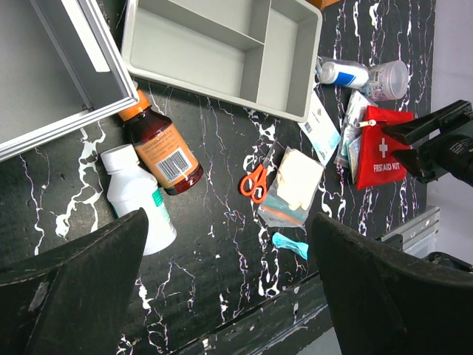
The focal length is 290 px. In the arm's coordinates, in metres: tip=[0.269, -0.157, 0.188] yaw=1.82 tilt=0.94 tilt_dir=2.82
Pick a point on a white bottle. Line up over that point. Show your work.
White bottle: at (134, 190)
Spot straight below the gripper: (141, 185)
Offset right in the image: about -0.006 m
Offset up in the image: about -0.004 m
Image right, in the arm's axes = (cos(yaw), sin(yaw)) = (cos(1.82), sin(1.82)) = (-0.247, 0.969)
Image up, in the arm's axes = (-sin(yaw), cos(yaw)) = (-0.969, -0.247)
Move = offset right * image right + offset up * image up = -0.006 * (-0.247, 0.969) + (-0.004) * (-0.969, -0.247) = (0.005, -0.005) m
Goal = tip + move = (0.269, -0.157) + (0.005, -0.005) = (0.274, -0.162) m
Distance to move = sqrt(0.005^2 + (-0.005)^2) = 0.007 m
Lined up already (within 0.02 m)? 0.007 < 0.02, so yes
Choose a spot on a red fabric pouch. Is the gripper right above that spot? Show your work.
Red fabric pouch: at (378, 168)
Spot straight below the gripper: (141, 185)
Offset right in the image: about 0.427 m
Offset up in the image: about -0.006 m (measured in the arm's xy plane; from this camera angle, the point appears above the landing spot)
Image right, in the arm's axes = (cos(yaw), sin(yaw)) = (cos(1.82), sin(1.82)) = (-0.247, 0.969)
Image up, in the arm's axes = (-sin(yaw), cos(yaw)) = (-0.969, -0.247)
Move = offset right * image right + offset up * image up = 0.427 * (-0.247, 0.969) + (-0.006) * (-0.969, -0.247) = (-0.100, 0.415) m
Goal = tip + move = (0.269, -0.157) + (-0.100, 0.415) = (0.169, 0.258) m
Distance to move = sqrt((-0.100)^2 + 0.415^2) = 0.427 m
Lined up (within 0.02 m)? 0.427 >= 0.02, so no
